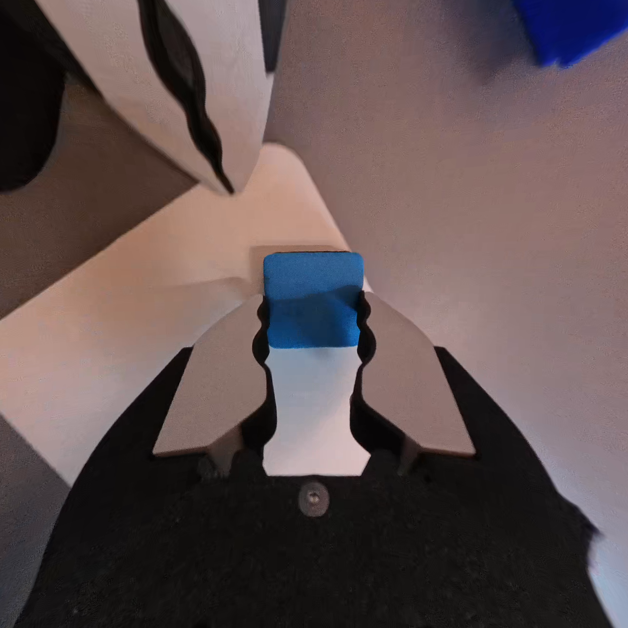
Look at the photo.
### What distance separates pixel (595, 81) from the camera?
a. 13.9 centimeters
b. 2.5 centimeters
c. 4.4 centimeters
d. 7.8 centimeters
a

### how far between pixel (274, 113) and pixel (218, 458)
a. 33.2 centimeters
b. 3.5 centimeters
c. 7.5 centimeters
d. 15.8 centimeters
d

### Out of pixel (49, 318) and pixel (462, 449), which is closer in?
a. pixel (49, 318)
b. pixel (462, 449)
b

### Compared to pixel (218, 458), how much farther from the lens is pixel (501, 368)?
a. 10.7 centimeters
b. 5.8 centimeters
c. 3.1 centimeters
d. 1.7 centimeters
a

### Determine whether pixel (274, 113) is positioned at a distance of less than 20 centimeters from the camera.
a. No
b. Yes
b

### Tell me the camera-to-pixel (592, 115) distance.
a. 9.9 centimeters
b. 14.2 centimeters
b

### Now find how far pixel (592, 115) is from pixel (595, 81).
1.6 centimeters

